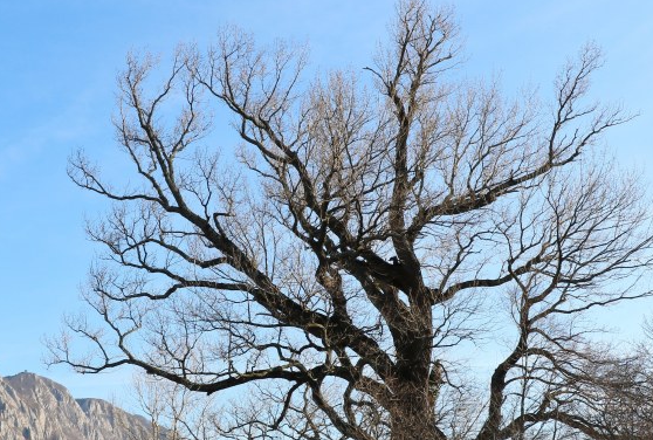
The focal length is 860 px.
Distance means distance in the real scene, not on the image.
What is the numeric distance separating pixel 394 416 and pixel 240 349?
13.8 ft

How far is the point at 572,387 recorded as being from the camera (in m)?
20.0

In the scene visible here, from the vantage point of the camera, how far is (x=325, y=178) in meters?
21.5

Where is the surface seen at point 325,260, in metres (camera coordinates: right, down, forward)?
(-0.03, 1.02, 21.76)

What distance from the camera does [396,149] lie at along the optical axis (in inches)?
880

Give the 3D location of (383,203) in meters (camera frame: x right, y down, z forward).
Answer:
(1.40, -0.41, 21.86)

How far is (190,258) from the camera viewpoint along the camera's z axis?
22.8 meters

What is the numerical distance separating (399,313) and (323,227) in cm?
283

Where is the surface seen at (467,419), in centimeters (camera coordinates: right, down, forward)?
(317, 451, 1954)

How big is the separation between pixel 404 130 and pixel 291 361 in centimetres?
651

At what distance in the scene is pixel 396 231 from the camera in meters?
21.7

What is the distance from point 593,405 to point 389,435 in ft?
14.9

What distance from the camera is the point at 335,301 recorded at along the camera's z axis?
22024 mm

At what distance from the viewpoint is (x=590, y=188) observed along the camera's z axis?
21.7 meters

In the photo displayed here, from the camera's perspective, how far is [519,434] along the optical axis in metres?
18.8

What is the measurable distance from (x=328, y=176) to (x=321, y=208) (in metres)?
0.83

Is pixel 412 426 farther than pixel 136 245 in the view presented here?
No

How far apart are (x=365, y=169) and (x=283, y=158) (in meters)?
2.10

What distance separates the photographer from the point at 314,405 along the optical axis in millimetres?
21732
